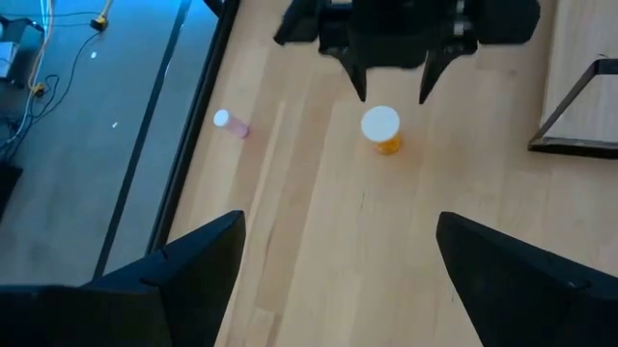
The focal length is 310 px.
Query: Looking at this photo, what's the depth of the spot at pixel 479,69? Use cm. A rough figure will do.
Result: I'd estimate 41 centimetres.
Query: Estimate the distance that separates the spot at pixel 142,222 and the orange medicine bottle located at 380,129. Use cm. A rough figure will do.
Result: Around 167 centimetres, point to point.
